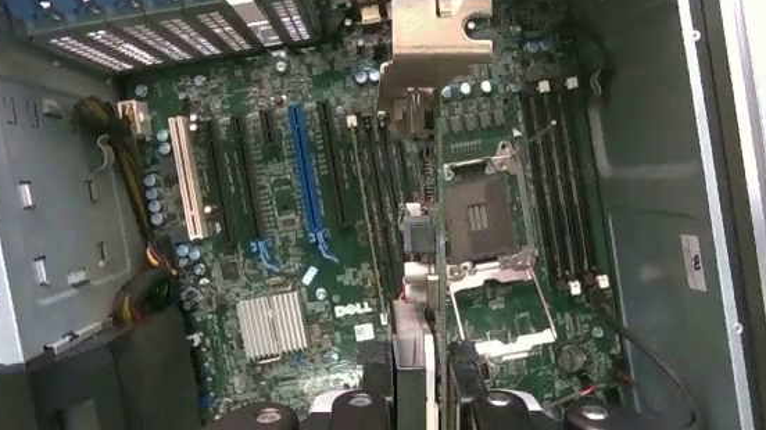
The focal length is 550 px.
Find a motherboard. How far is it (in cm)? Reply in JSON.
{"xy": [282, 186], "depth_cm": 38.7}
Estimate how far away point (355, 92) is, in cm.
38.9
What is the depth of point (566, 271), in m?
0.393
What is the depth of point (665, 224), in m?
0.313
